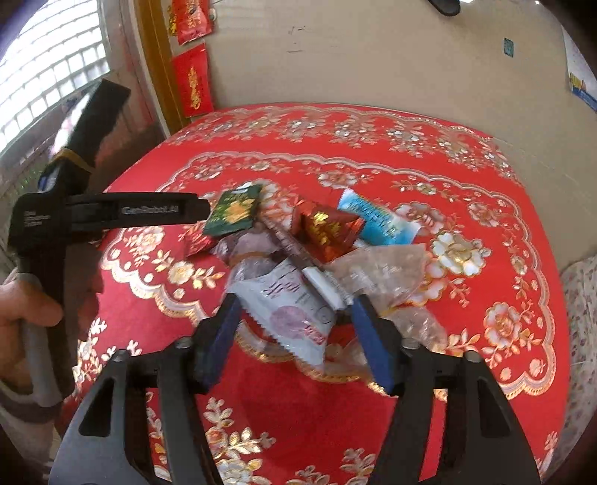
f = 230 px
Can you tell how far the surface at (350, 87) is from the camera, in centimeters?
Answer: 47.8 centimeters.
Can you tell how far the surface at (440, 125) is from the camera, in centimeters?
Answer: 39.7 centimeters.
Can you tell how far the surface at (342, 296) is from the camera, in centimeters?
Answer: 13.6 centimeters.
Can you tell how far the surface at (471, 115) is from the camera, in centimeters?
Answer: 38.0 centimeters.
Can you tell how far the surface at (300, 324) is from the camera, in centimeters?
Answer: 12.9 centimeters.
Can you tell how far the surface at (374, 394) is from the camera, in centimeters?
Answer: 12.6 centimeters.
